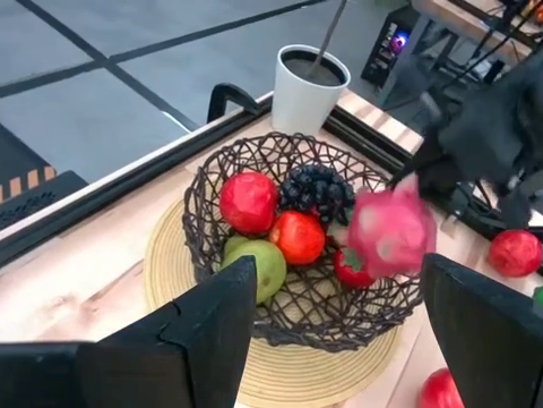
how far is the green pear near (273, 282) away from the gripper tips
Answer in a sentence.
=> The gap between the jaw tips and the green pear near (273, 282) is about 13.2 inches.
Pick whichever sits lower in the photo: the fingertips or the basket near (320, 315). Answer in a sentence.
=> The basket near (320, 315) is lower in the photo.
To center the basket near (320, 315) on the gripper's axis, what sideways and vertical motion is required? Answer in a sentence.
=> To line the gripper up with the basket near (320, 315) in its own frame, it should move 0.3 inches right and 9.6 inches down.
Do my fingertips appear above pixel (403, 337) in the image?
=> Yes.
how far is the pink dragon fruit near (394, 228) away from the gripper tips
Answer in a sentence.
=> The gap between the jaw tips and the pink dragon fruit near (394, 228) is about 9.8 inches.
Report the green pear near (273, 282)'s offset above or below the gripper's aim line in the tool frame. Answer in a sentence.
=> For the arm to point straight at the green pear near (273, 282), its up/down shift in the gripper frame is 6.9 inches down.
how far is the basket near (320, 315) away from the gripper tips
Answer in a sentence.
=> The gap between the jaw tips and the basket near (320, 315) is about 15.6 inches.
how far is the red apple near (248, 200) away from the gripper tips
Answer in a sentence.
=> The gap between the jaw tips and the red apple near (248, 200) is about 14.2 inches.
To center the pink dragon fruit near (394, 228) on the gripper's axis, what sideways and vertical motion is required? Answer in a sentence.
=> The alignment correction needed for the pink dragon fruit near (394, 228) in the gripper's frame is 2.9 inches right and 3.2 inches down.
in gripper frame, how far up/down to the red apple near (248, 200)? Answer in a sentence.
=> In the gripper's frame, the vertical correction needed to align with the red apple near (248, 200) is 3.6 inches down.
